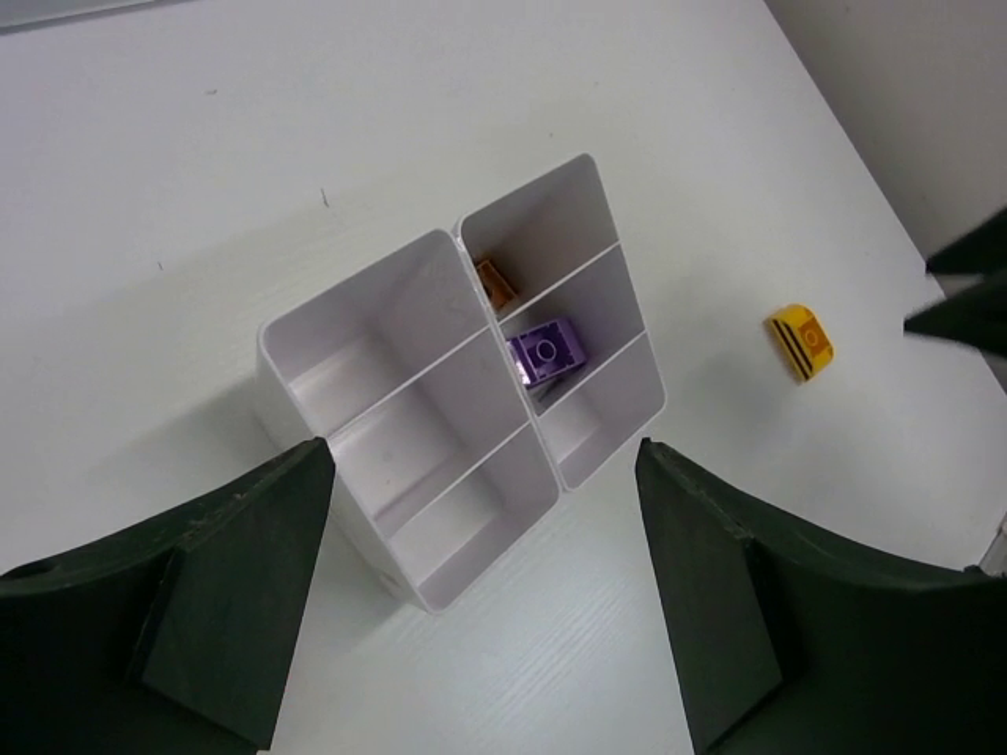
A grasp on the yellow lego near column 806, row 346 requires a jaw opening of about 4.0 cm.
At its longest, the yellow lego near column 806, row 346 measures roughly 5.9 cm.
